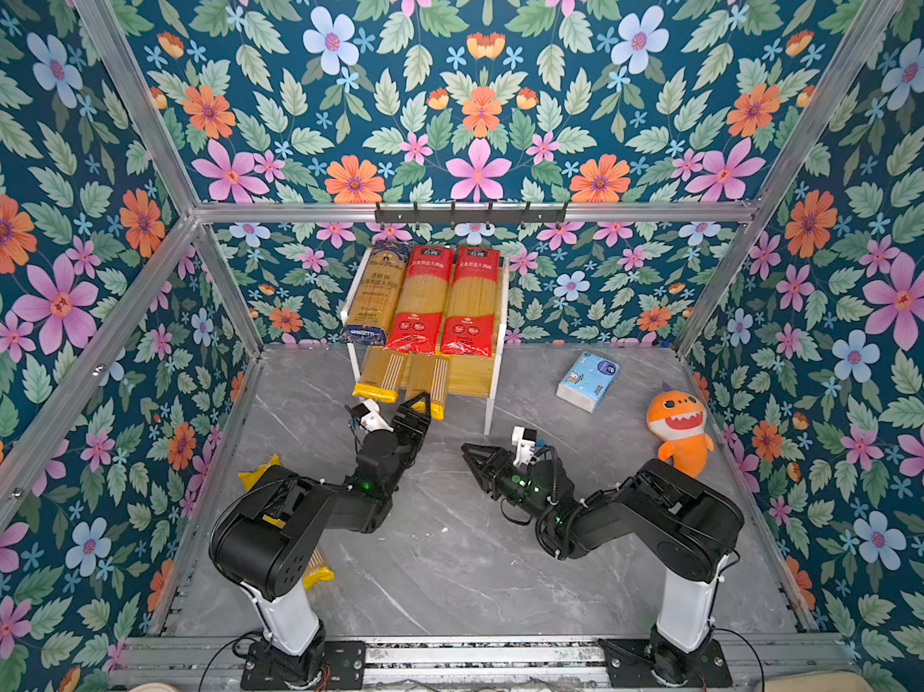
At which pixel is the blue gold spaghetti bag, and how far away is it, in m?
(377, 297), 0.818 m
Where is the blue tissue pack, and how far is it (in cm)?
(587, 383), 107.7 cm
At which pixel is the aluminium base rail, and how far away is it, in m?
(397, 666), 0.769 m
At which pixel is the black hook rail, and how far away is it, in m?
(416, 217), 0.934 m
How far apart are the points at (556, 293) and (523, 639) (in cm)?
78.1
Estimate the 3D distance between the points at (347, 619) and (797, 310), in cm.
103.3
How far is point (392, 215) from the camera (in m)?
0.937
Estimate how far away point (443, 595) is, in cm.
83.4
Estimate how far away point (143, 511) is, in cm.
84.6
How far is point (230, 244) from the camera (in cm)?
102.7
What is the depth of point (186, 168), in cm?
89.4
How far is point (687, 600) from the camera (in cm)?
57.8
